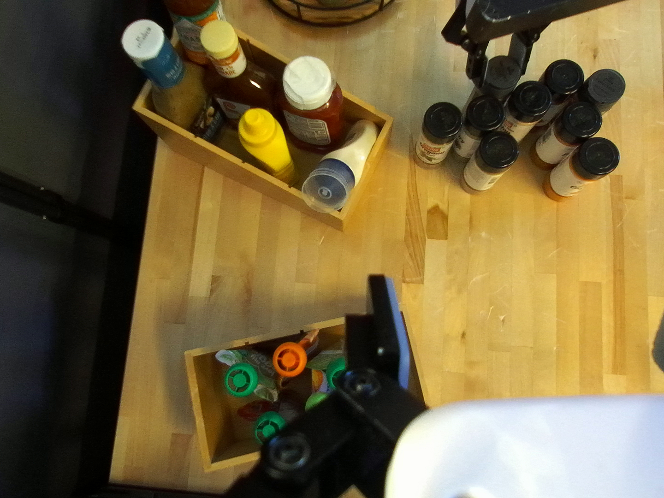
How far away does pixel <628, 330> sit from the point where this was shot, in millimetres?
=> 610
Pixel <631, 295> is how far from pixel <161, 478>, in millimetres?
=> 636
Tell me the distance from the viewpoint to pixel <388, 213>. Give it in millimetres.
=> 652
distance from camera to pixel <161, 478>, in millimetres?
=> 602
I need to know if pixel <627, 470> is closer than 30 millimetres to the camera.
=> Nope
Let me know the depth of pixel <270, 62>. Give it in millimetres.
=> 596
